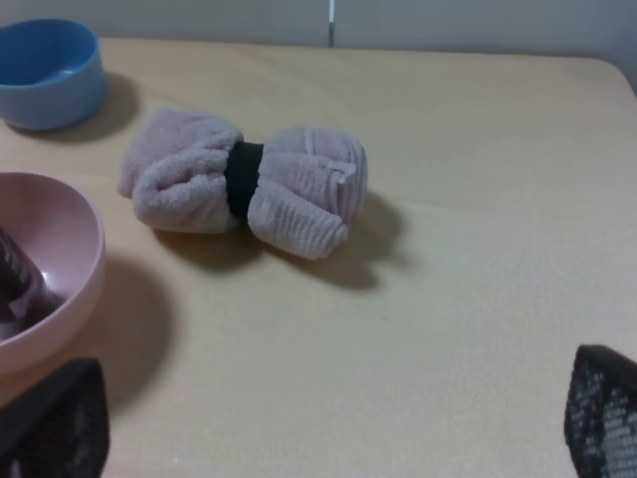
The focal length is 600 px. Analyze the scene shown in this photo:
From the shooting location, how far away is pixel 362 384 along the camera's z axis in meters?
0.409

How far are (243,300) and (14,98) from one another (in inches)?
10.34

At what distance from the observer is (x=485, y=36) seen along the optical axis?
0.669 metres

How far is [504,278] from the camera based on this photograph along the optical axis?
0.471m

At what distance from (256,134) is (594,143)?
32.0 cm

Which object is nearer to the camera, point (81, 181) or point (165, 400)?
point (165, 400)

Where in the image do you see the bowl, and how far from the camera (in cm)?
(75, 250), 44.5 cm

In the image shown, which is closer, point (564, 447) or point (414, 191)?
point (564, 447)

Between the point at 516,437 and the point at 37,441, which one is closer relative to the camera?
the point at 37,441

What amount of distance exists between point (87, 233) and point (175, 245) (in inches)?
2.86

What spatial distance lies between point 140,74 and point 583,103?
1.476ft

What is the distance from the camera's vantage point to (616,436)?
3.80 inches

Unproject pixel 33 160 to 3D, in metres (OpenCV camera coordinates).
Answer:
(-0.251, -0.068, 0.534)

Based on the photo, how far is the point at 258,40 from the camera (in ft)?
2.225

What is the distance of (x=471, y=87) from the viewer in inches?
24.77

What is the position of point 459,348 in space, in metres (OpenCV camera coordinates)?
(0.098, 0.077, 0.431)

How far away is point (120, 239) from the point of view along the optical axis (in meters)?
0.482

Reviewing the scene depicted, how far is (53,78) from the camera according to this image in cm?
59.7

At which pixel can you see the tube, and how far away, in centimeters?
(15,289), 38.0 centimeters
